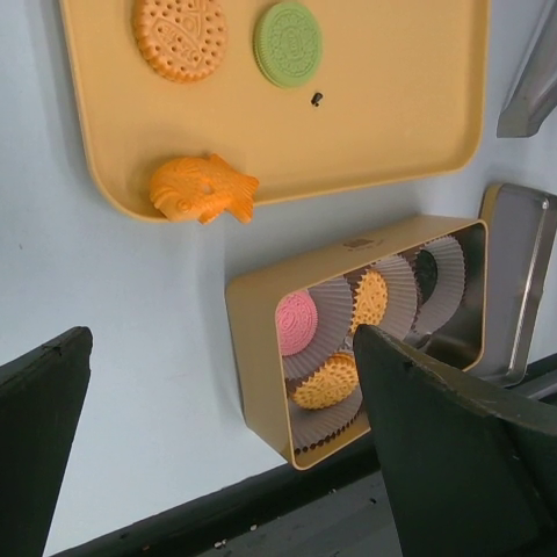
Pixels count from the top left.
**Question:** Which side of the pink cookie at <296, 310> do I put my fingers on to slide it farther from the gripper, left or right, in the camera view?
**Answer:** left

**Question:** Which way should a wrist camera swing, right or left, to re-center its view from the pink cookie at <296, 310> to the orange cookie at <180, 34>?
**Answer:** left

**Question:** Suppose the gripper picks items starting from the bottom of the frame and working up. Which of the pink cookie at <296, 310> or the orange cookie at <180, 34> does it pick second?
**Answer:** the orange cookie

